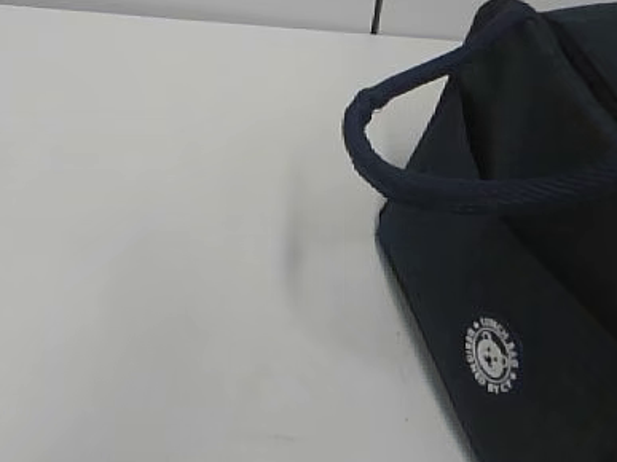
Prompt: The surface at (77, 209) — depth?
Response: Seen from the camera, the surface at (77, 209) lies at a depth of 17.6 in.

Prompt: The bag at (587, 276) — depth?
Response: Seen from the camera, the bag at (587, 276) lies at a depth of 12.0 in.

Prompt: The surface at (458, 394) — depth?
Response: Seen from the camera, the surface at (458, 394) lies at a depth of 15.1 in.

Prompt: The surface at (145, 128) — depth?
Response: Seen from the camera, the surface at (145, 128) lies at a depth of 19.6 in.

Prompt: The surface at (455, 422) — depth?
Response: Seen from the camera, the surface at (455, 422) lies at a depth of 15.2 in.

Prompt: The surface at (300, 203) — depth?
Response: Seen from the camera, the surface at (300, 203) lies at a depth of 18.5 in.

